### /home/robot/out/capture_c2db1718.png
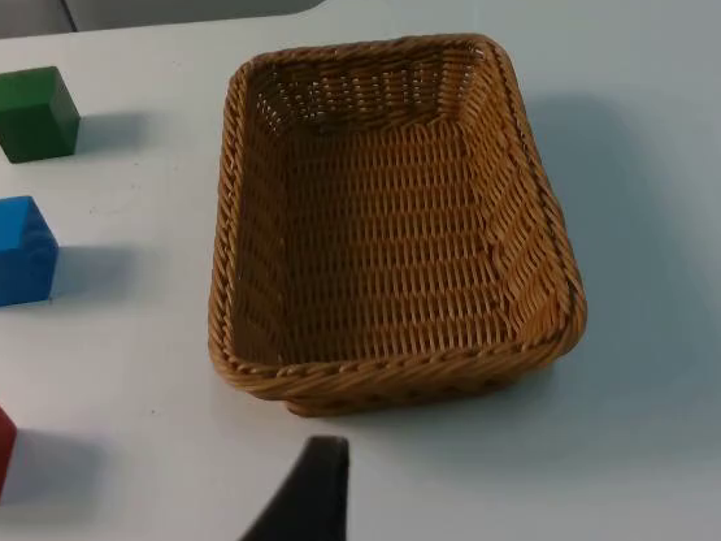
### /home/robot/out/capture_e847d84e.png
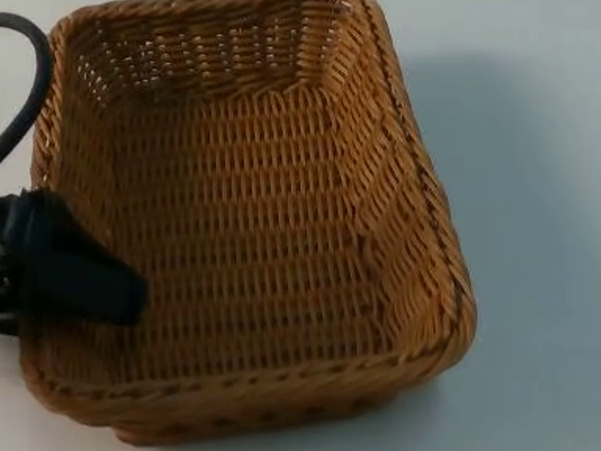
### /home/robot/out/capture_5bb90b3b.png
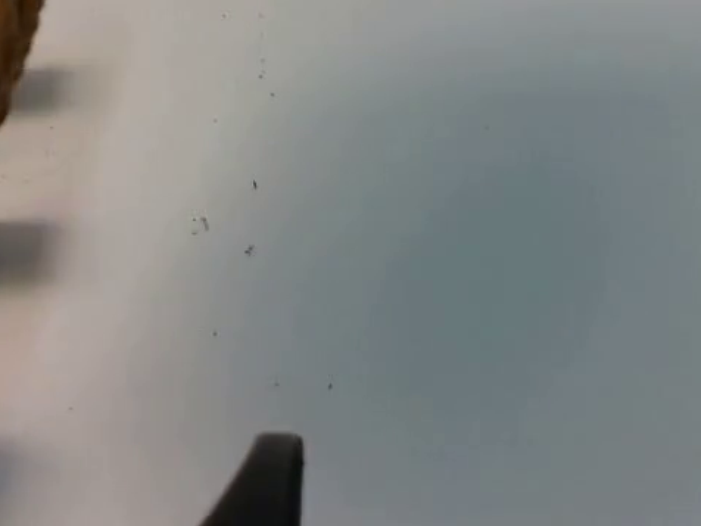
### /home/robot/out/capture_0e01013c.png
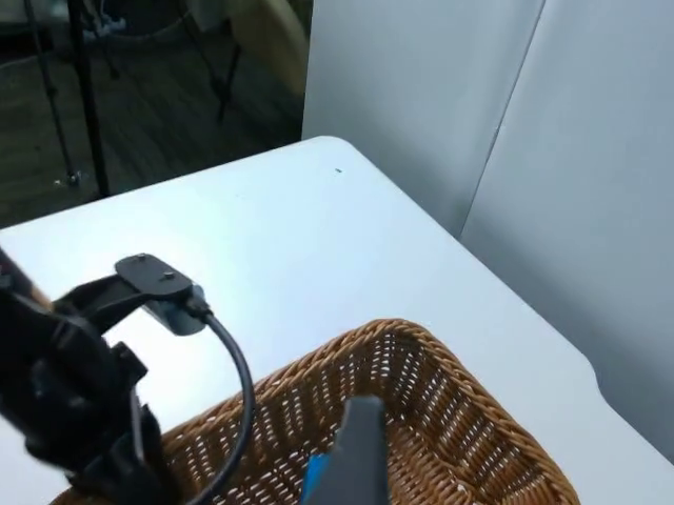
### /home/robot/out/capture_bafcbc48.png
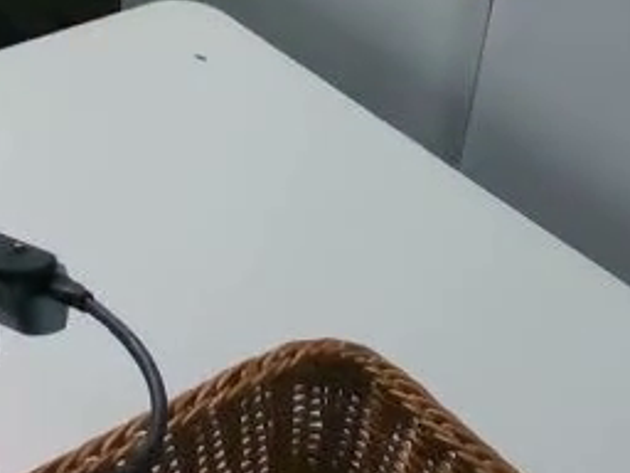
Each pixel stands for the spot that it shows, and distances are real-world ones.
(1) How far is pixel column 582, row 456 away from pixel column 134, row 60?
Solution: 43.3cm
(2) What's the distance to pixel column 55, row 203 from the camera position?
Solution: 88.3cm
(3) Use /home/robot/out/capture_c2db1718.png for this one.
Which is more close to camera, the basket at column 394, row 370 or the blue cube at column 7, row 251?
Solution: the basket
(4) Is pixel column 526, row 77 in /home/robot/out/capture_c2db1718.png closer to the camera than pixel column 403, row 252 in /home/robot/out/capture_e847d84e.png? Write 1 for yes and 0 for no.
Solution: 0
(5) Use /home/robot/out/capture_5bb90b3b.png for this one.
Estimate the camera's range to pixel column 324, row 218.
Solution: 53.7cm
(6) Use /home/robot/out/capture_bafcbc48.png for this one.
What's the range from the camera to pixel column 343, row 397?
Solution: 71.2cm
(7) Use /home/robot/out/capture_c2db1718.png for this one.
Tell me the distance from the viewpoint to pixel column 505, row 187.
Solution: 50.1cm
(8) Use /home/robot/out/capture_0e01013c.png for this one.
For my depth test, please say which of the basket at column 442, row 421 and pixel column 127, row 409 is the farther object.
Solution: the basket at column 442, row 421
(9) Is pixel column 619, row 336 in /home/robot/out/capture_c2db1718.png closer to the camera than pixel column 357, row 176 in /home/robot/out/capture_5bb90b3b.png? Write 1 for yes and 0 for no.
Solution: 1
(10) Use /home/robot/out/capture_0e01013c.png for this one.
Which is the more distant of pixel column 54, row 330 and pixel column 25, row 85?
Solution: pixel column 25, row 85
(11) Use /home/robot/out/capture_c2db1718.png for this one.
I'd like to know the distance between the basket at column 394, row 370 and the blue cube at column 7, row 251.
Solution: 26.3cm
